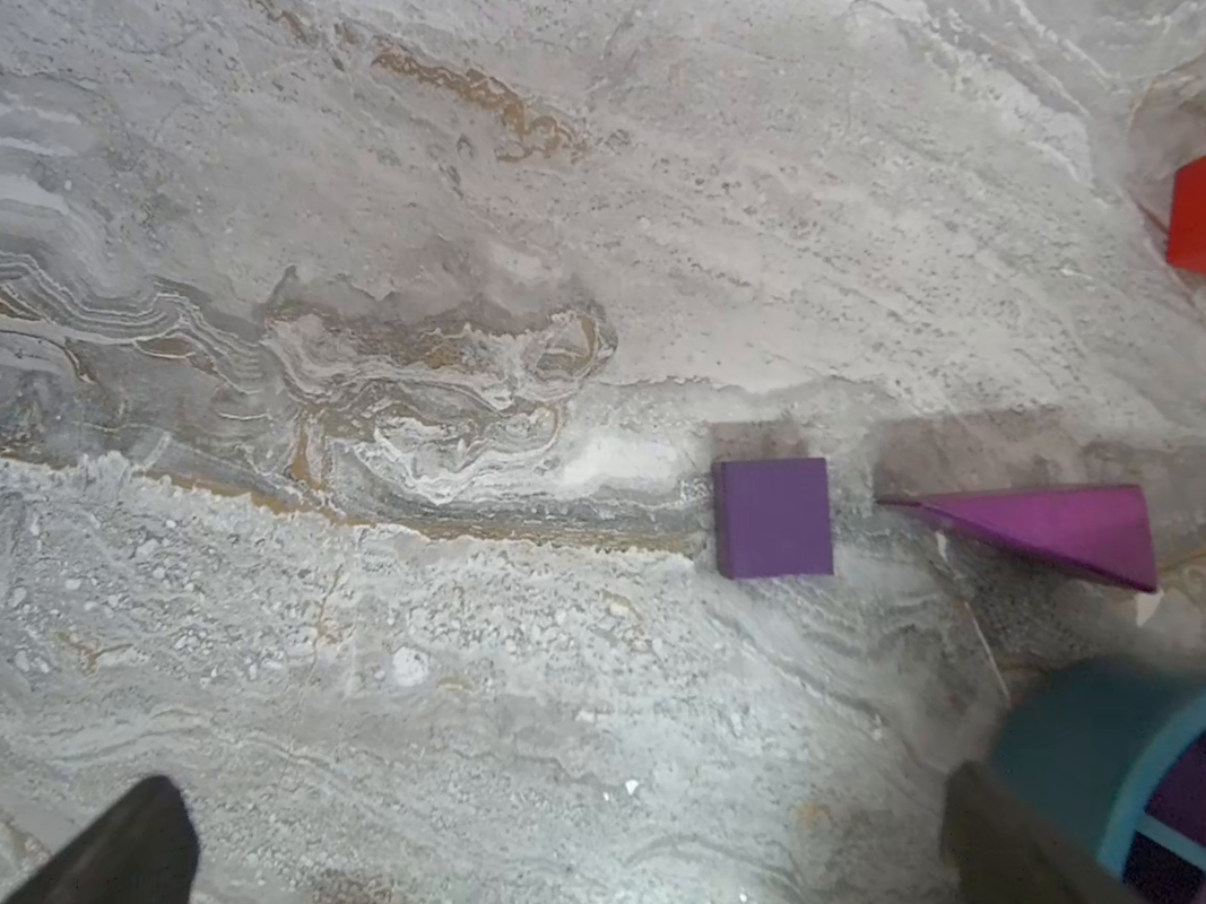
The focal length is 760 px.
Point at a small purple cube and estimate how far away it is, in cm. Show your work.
Location: (769, 496)
Endpoints: (715, 521), (828, 515)
Span in pixels = √((828 - 715)² + (521 - 515)²) = 113 px
Actual span ≈ 3.1 cm
Depth = focal length · actual span / span in pixels = 760 · 3.1 / 113 = 20.8 cm
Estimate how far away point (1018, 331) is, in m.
0.226
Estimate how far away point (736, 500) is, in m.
0.206
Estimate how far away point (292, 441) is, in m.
0.220
